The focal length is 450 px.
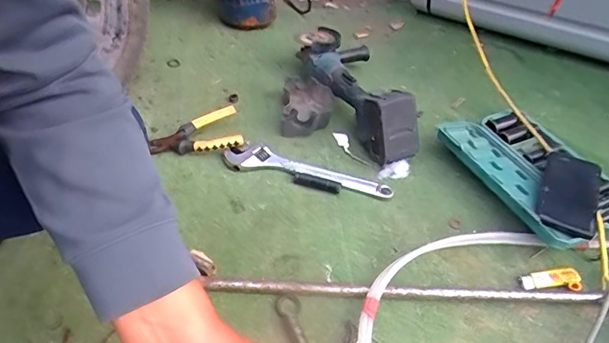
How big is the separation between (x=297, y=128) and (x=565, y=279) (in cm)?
50.0

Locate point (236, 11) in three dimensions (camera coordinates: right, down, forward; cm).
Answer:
(-17.8, -41.7, 117.2)

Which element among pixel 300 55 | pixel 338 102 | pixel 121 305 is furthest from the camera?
pixel 300 55

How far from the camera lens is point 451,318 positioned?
1.952 feet

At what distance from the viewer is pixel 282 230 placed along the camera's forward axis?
0.675 metres

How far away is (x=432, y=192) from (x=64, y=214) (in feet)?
1.992

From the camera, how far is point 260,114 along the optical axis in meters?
0.915

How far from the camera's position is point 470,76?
3.696 ft

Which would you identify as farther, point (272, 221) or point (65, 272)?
point (272, 221)

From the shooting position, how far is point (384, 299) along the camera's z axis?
605 mm

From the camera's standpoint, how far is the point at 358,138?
85.7 cm

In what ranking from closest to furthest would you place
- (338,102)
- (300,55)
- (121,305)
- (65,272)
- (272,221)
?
(121,305) < (65,272) < (272,221) < (338,102) < (300,55)

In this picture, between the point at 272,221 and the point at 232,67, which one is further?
the point at 232,67

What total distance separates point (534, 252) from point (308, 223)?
1.140 feet

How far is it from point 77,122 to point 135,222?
8.6cm

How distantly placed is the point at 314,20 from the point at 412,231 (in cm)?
84.9

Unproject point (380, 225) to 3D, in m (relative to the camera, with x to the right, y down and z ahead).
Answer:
(0.122, 0.086, 0.715)

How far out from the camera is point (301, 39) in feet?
3.228

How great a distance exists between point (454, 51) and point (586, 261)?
69.5cm

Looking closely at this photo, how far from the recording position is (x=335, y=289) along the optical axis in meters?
0.595

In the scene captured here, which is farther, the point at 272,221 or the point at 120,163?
the point at 272,221

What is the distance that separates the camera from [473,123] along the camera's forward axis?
89.6 cm

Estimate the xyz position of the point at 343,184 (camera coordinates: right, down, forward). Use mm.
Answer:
(66, 23, 766)
